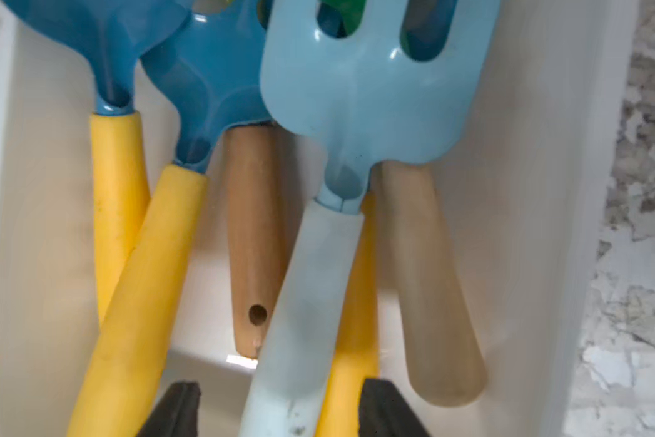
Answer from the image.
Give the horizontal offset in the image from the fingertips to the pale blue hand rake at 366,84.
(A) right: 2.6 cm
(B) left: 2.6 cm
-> (A) right: 2.6 cm
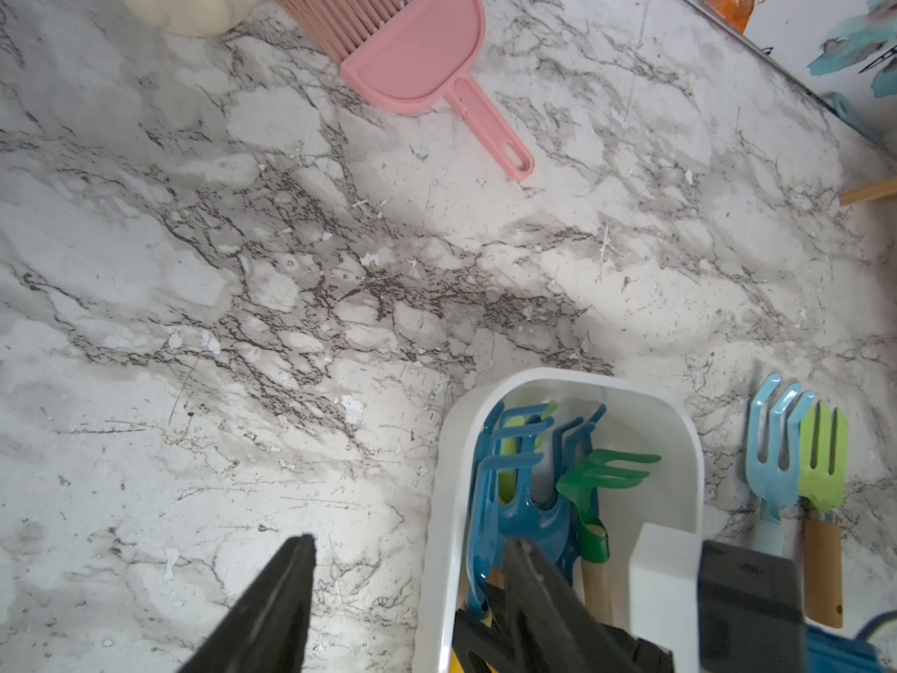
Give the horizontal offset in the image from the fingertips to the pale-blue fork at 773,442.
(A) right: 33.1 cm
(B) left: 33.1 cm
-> (A) right: 33.1 cm
